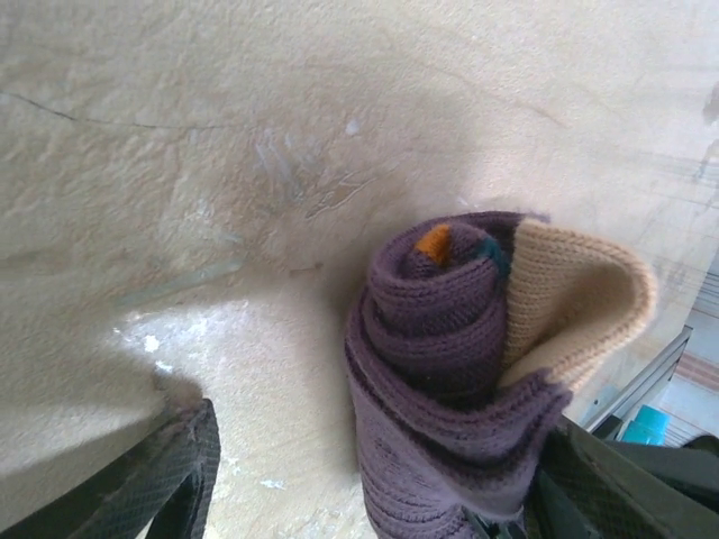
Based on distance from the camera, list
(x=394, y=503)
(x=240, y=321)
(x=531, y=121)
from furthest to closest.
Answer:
1. (x=531, y=121)
2. (x=394, y=503)
3. (x=240, y=321)

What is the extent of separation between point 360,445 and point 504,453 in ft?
0.180

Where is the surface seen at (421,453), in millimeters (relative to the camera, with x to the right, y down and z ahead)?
(13, 35, 83)

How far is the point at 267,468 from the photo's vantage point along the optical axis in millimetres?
118

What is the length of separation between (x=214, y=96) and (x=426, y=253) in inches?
1.98

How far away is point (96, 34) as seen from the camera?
2.40 inches

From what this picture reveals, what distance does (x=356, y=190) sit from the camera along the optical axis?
10.3cm

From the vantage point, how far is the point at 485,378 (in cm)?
8.4

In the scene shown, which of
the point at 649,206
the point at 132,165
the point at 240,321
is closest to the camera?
the point at 132,165

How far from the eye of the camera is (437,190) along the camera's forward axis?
121mm

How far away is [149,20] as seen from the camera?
0.065m

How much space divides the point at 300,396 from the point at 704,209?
37.0 centimetres

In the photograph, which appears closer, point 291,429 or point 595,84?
point 291,429

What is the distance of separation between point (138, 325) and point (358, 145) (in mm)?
58

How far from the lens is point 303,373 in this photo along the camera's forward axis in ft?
0.374

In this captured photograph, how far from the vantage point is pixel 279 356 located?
0.348ft

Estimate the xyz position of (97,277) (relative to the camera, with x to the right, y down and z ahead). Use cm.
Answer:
(-4.3, 0.2, 7.3)

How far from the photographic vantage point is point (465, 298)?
80 mm

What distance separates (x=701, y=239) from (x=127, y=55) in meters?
0.453

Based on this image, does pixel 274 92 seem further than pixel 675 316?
No

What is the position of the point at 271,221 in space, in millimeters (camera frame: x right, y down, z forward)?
(-17, -9, 91)

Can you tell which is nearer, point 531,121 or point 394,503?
point 394,503

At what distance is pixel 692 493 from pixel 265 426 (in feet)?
0.410
